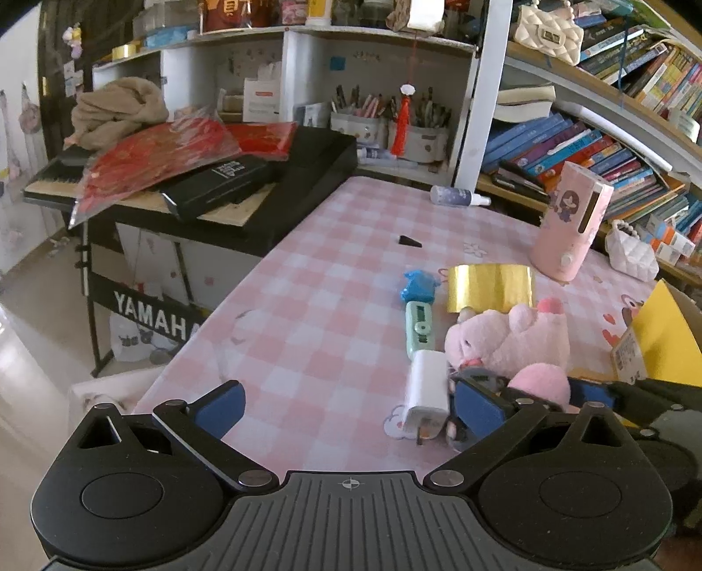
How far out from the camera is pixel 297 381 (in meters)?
0.26

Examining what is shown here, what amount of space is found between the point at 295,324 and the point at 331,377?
0.07 meters

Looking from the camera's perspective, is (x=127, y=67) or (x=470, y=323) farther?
(x=127, y=67)

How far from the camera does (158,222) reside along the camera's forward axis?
1.443ft

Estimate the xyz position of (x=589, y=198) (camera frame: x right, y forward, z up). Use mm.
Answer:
(308, 330, 138)

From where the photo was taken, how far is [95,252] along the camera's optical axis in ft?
4.54

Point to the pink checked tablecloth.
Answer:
(316, 308)

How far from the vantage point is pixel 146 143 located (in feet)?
1.81

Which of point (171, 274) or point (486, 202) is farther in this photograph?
point (171, 274)

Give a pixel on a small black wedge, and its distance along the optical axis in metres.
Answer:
(410, 240), 0.431 metres

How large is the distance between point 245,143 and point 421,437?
0.56m

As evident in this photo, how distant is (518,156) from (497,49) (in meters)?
0.24

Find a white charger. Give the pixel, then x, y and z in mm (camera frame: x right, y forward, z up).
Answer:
(427, 389), at (50, 213, -57)

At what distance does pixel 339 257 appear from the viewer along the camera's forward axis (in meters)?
0.39

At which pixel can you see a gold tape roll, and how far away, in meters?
(491, 288), 0.268 meters

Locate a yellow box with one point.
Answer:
(666, 338)

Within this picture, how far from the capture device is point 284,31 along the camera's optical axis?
514 mm

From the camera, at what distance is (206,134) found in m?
0.55

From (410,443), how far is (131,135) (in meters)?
0.88

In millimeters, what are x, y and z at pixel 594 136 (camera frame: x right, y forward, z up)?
(499, 476, 347)

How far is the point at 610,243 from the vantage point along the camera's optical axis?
500mm

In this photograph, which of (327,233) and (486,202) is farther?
(486,202)

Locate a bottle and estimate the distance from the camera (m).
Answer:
(456, 196), 0.542 m
